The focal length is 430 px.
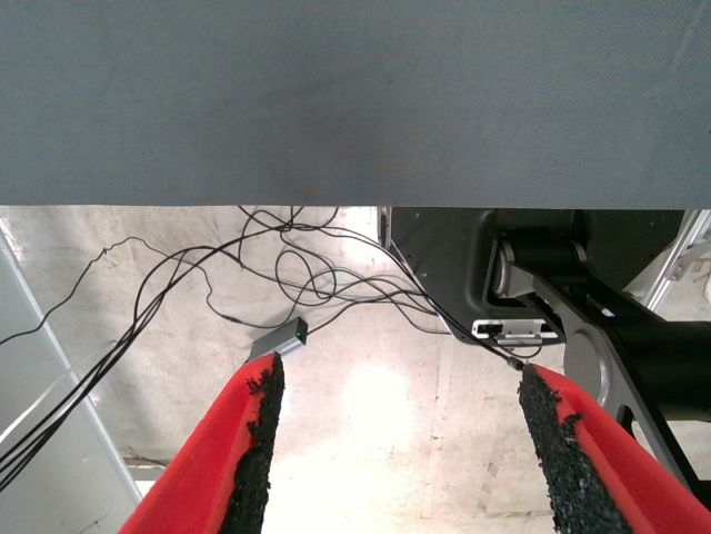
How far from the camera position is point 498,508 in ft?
7.069

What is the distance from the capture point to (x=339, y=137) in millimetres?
209

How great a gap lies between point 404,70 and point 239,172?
0.094m

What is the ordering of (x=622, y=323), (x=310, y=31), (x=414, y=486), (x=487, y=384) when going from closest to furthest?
(x=310, y=31) → (x=622, y=323) → (x=487, y=384) → (x=414, y=486)

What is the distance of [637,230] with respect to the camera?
0.918 metres

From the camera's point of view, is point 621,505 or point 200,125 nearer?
point 621,505

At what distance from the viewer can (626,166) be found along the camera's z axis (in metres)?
0.220

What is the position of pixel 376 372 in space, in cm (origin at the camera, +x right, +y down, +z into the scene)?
(4.7, 36.5, 156.6)

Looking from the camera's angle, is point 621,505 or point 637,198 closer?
point 621,505

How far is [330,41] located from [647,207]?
0.187 metres

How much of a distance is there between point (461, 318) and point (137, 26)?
3.009 feet

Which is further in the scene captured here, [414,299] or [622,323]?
[414,299]

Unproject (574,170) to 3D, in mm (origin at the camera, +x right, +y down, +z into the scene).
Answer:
(109, -52, 221)

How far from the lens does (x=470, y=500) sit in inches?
82.35

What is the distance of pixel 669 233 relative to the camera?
0.926 meters

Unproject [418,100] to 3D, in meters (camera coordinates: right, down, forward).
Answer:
(0.026, -0.079, 0.200)

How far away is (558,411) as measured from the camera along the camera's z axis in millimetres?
80

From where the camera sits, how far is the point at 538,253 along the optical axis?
862mm

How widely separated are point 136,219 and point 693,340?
4.138 feet

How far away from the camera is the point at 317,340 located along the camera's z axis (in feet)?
4.852

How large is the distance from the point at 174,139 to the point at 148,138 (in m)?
0.013

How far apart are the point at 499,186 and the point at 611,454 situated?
17.5cm

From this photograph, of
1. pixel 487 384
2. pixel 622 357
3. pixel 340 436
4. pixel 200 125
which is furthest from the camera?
pixel 340 436
